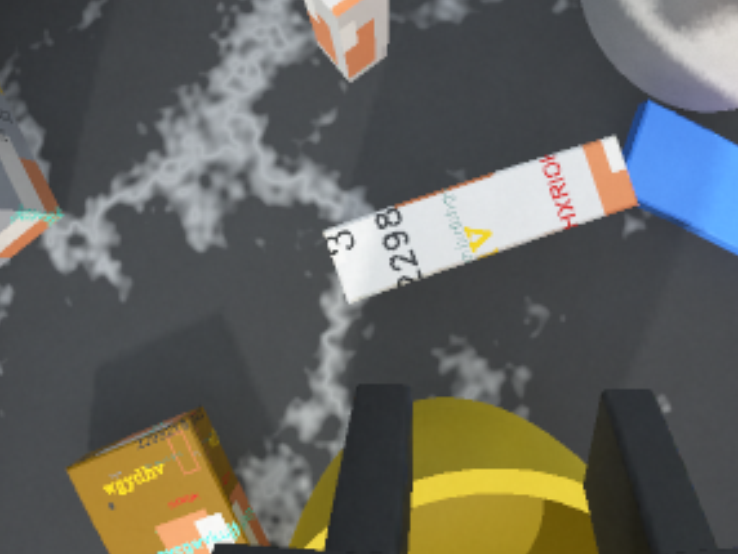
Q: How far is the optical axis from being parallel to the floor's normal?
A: ~2 degrees
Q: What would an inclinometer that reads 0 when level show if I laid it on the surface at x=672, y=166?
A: ~0 degrees
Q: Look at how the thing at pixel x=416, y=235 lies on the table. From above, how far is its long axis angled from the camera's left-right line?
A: ~19 degrees
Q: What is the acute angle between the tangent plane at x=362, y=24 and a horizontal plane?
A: ~90 degrees
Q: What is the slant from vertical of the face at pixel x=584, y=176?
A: ~90 degrees
